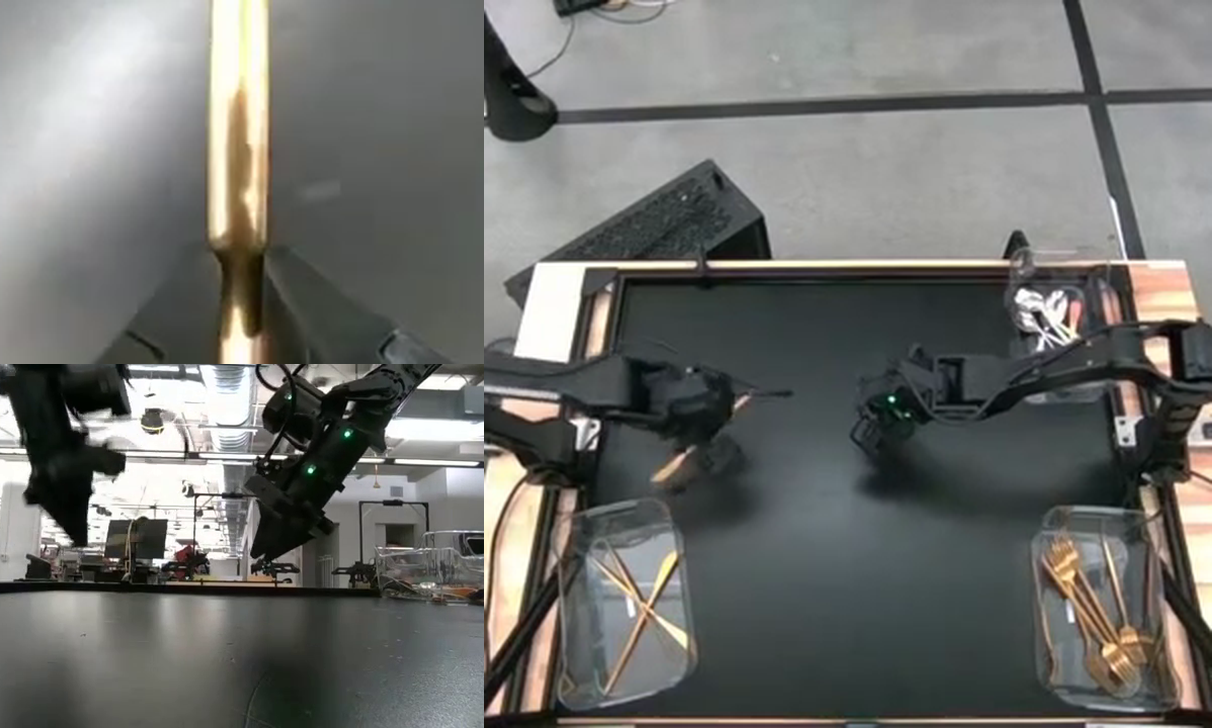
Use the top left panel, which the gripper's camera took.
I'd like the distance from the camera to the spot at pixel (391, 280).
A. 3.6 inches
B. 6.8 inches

B.

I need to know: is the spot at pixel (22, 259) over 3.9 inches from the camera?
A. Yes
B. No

A.

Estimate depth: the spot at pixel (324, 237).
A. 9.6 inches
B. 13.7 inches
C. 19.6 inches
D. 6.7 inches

D.

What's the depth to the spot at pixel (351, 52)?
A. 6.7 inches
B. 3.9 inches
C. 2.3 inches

A.

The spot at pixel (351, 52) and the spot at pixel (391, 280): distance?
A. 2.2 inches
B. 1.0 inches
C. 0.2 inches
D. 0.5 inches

A.

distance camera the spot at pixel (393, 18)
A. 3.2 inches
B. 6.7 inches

B.

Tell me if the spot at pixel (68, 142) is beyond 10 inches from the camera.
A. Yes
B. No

B.

